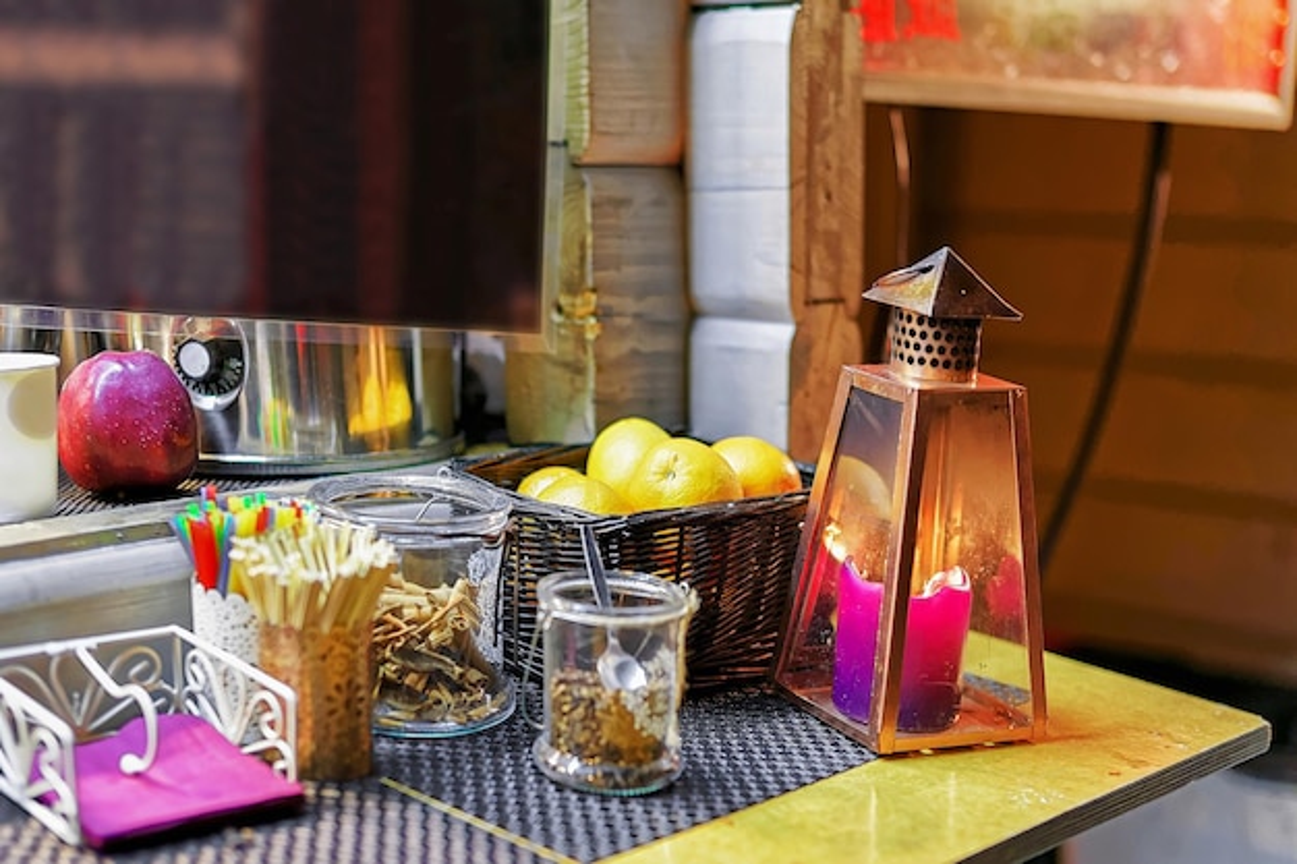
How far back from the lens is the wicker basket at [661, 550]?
1.362 metres or so.
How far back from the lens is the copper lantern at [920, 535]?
1.355 metres or so.
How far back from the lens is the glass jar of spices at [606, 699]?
1.258 metres or so.
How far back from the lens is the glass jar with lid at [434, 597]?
1.341 metres or so.
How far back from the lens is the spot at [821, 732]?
1.361 metres or so.
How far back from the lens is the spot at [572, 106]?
1.637 metres or so.
